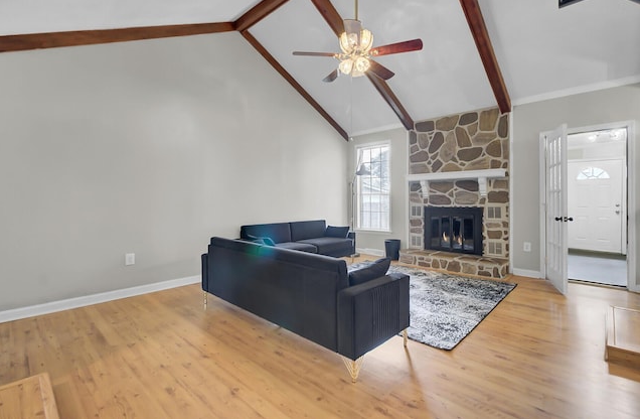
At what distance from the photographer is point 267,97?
5582 mm

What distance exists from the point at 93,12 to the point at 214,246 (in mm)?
2690

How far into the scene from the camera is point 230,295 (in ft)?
10.8

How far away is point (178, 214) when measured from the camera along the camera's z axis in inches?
175

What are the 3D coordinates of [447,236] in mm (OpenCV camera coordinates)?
(2313, 484, 5700)

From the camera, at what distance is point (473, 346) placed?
261 centimetres

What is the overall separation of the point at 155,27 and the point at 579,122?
5.86 metres

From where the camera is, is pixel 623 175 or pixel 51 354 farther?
pixel 623 175

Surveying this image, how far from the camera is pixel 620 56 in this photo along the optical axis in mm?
3790

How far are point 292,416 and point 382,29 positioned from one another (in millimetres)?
4678

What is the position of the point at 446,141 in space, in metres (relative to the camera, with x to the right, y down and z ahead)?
(2.26, -1.22, 5.62)

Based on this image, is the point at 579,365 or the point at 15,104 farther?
the point at 15,104

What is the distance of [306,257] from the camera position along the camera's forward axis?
8.03ft

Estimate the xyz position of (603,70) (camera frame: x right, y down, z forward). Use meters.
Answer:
(3.60, -1.77, 3.98)

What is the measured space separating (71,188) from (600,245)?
9307 mm

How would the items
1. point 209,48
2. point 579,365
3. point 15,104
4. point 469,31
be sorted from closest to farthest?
point 579,365, point 15,104, point 469,31, point 209,48

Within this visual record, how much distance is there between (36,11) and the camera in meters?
2.82

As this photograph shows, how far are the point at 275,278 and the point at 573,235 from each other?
7.43m

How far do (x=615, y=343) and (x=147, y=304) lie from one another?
449 cm

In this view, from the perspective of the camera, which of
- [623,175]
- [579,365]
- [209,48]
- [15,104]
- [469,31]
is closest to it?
[579,365]

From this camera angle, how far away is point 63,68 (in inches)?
139

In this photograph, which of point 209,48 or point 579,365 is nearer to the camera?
point 579,365

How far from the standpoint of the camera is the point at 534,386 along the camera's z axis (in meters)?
2.06
